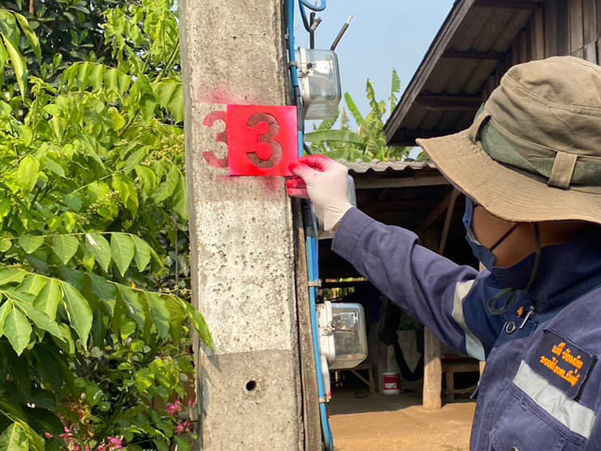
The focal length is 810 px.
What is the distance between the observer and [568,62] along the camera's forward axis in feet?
4.80

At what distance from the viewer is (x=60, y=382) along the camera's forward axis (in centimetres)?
185

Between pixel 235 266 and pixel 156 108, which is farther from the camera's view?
pixel 156 108

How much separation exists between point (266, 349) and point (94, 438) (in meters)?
1.08

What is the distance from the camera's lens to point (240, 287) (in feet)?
6.46

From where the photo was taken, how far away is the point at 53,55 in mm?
5549

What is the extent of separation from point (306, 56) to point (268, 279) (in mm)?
757

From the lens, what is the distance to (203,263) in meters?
1.96

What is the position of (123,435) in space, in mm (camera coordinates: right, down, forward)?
(-615, 731, 2837)

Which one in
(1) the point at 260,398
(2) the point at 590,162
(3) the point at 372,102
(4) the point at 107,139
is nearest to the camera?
(2) the point at 590,162

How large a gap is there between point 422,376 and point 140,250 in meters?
13.0

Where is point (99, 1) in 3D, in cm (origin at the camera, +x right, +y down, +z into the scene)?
(-133, -148, 571)

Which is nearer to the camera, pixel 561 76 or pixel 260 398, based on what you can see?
pixel 561 76

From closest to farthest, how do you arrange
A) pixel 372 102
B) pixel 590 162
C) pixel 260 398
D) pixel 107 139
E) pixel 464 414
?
pixel 590 162
pixel 260 398
pixel 107 139
pixel 464 414
pixel 372 102

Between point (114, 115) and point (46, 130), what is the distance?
228 mm

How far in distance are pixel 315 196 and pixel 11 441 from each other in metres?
0.91

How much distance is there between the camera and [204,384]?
1.94 m

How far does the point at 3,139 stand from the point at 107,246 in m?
0.65

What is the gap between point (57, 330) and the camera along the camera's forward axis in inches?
58.9

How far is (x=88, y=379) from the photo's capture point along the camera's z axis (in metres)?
3.65

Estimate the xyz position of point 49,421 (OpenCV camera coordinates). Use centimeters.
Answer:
(-58, 46, 190)

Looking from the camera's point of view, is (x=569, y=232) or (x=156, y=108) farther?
(x=156, y=108)

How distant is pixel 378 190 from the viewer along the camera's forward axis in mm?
11131
